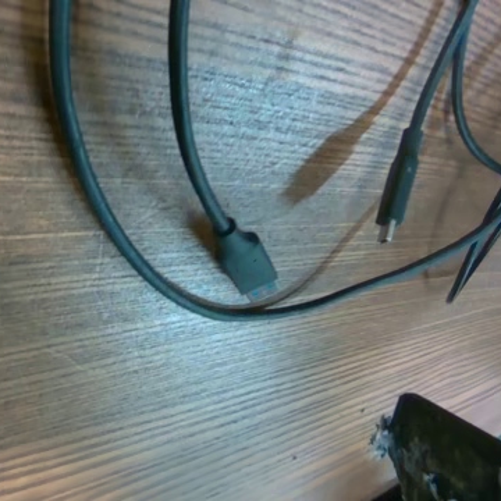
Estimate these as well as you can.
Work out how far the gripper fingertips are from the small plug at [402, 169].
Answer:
Measured from the fingertips, the small plug at [402, 169] is 118 millimeters away.
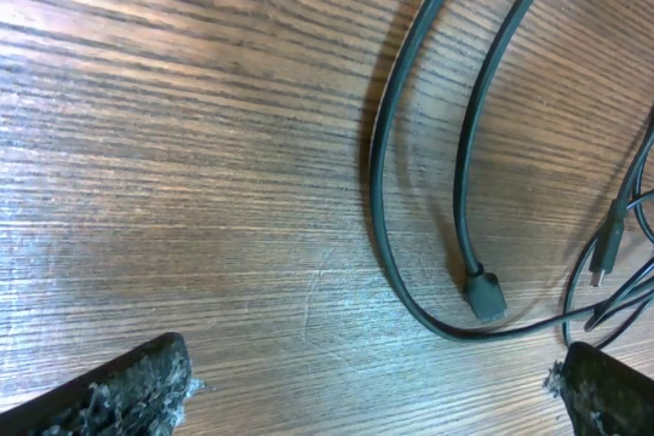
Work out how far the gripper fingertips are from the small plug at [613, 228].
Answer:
Measured from the fingertips, the small plug at [613, 228] is 142 millimeters away.
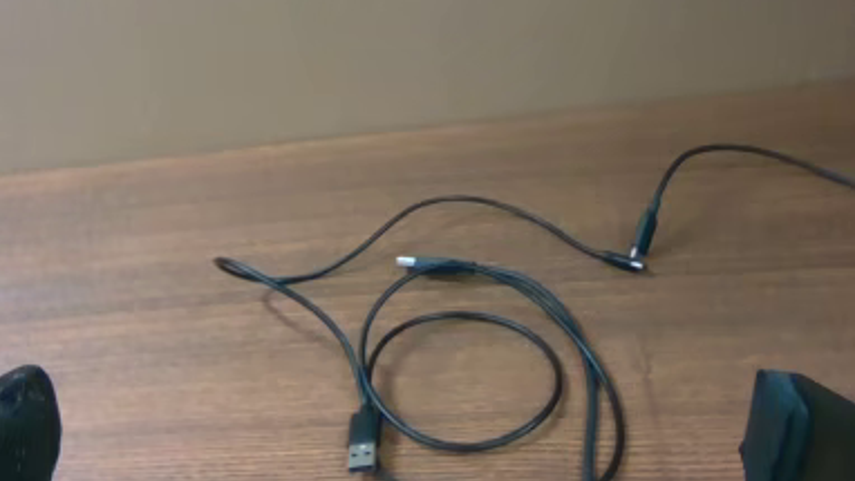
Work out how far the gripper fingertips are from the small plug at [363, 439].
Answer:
Measured from the fingertips, the small plug at [363, 439] is 246 millimeters away.
